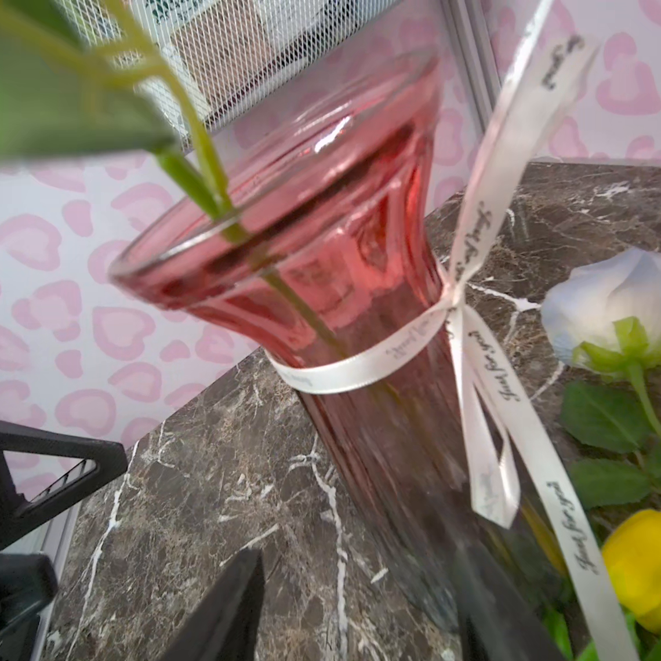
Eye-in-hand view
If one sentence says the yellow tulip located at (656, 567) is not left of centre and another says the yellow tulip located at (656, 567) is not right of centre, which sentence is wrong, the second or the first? the second
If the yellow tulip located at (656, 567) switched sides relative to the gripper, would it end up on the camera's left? yes
